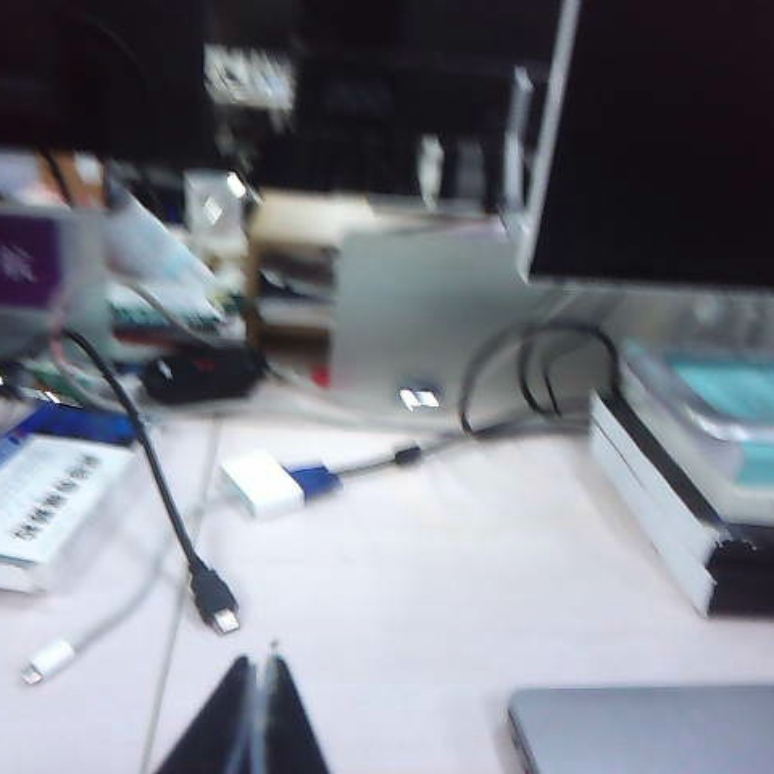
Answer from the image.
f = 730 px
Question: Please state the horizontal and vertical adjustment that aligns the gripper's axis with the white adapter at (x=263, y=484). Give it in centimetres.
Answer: 4.3 cm to the left, 23.6 cm down

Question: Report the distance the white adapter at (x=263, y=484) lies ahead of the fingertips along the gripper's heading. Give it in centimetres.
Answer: about 36.2 cm

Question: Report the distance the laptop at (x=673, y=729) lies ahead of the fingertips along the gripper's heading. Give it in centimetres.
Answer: about 16.4 cm

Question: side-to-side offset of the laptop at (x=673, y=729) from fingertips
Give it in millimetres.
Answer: 170 mm to the right

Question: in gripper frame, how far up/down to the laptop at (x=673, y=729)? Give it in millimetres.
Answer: 232 mm down

